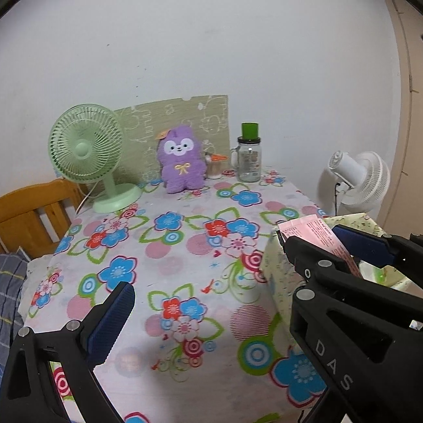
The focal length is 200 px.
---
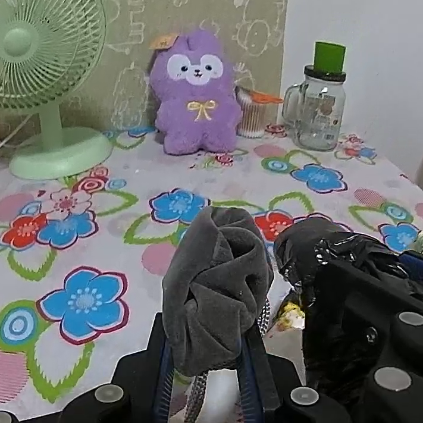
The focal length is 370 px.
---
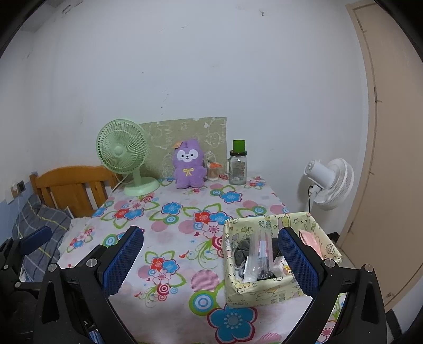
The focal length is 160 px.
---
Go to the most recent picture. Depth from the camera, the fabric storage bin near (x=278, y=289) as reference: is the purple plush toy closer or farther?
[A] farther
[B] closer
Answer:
A
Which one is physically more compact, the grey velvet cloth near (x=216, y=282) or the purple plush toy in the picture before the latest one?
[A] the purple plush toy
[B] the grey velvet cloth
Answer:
B
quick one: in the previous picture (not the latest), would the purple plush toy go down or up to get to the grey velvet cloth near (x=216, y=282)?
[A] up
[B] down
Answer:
B
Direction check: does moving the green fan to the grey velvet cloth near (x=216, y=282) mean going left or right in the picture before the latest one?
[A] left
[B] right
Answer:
B
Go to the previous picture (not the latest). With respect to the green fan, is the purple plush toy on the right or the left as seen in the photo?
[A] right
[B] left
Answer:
A
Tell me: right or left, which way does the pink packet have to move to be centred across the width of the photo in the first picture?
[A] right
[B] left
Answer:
B
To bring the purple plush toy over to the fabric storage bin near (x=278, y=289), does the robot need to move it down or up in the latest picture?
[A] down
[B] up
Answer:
A
